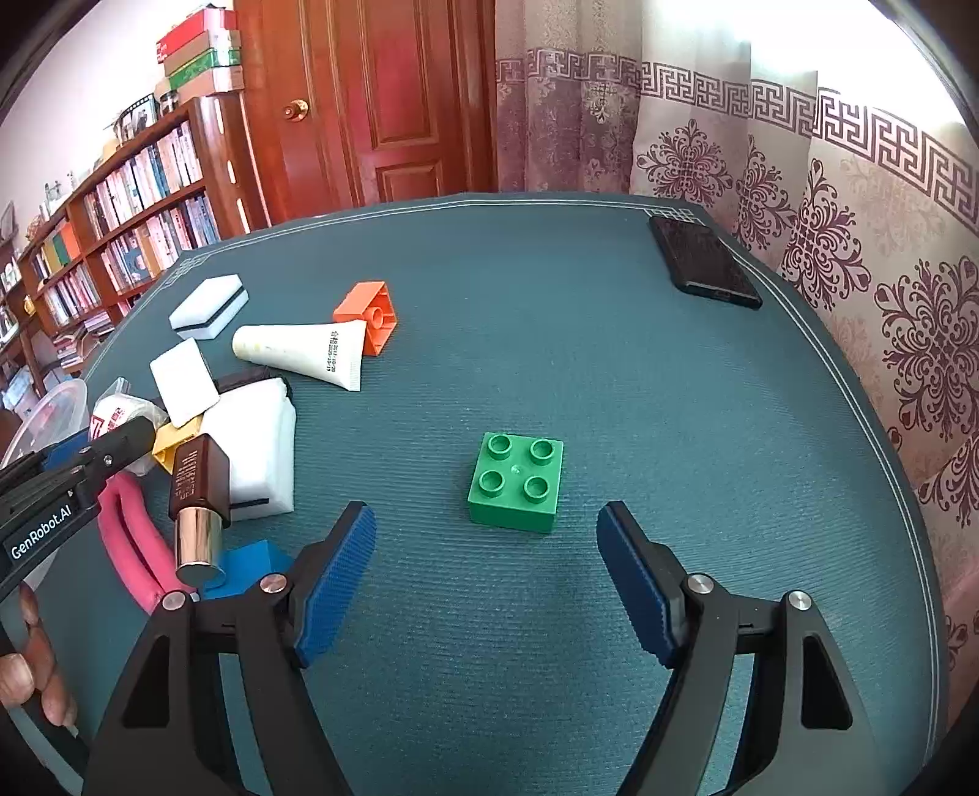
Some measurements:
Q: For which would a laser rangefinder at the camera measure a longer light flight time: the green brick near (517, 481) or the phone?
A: The phone
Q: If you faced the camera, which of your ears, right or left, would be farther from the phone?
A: Right
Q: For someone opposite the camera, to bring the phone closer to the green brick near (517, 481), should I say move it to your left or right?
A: Right
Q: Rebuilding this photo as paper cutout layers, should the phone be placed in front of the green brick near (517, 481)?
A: No
